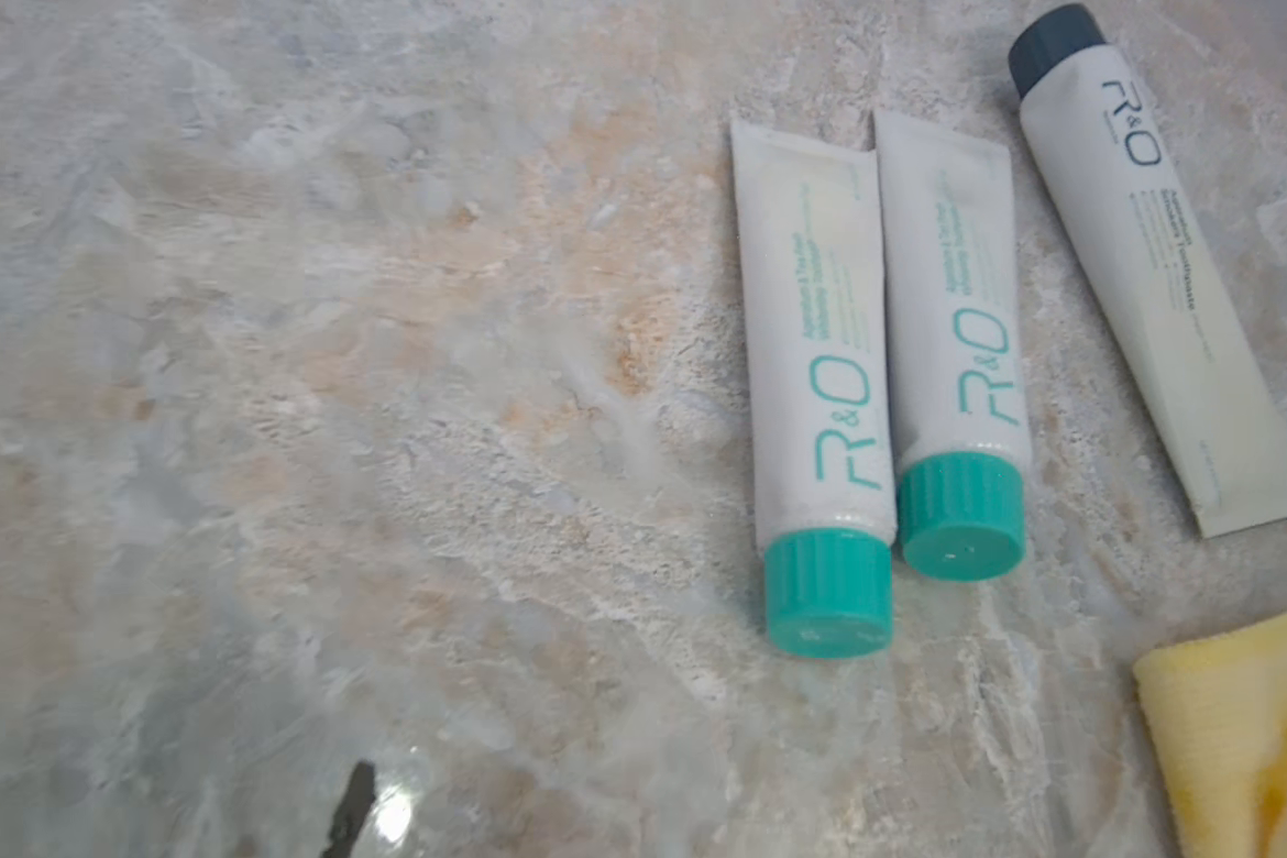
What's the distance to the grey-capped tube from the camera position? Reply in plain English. The camera's distance to the grey-capped tube comes out to 23.0 cm.
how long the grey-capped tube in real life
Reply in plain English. The maximum extent of the grey-capped tube is roughly 17.4 cm.
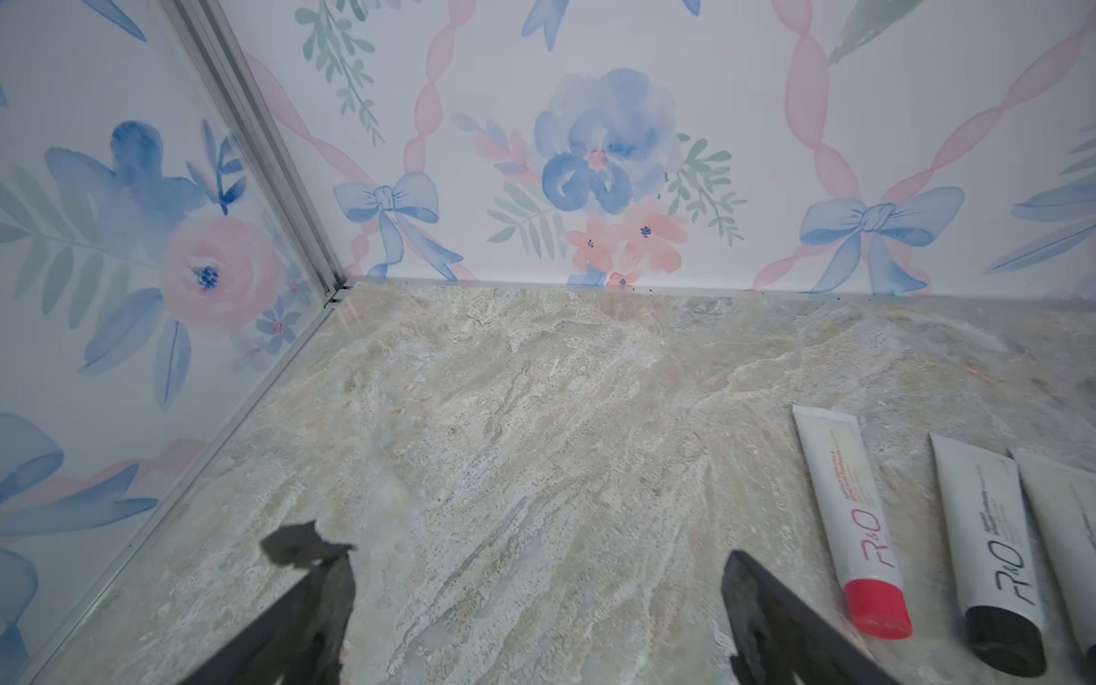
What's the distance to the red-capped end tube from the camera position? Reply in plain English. The camera's distance to the red-capped end tube comes out to 25.7 cm.
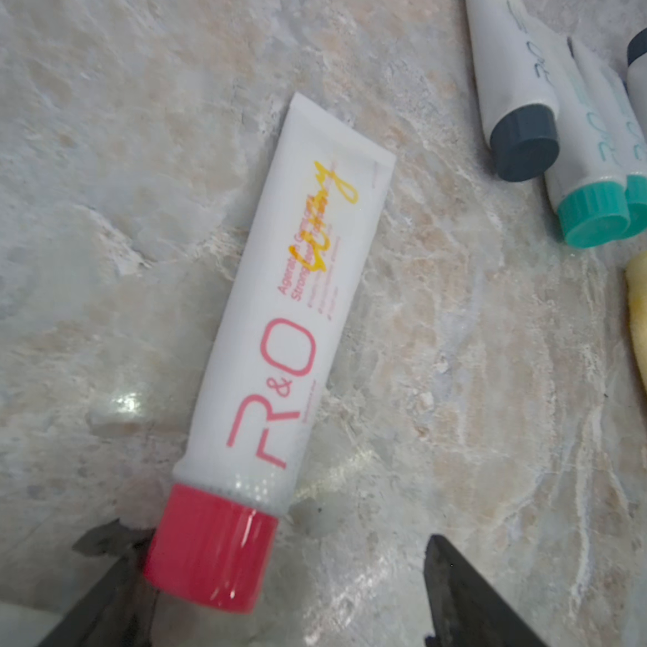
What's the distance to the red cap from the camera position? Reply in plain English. The camera's distance to the red cap comes out to 8.2 cm.
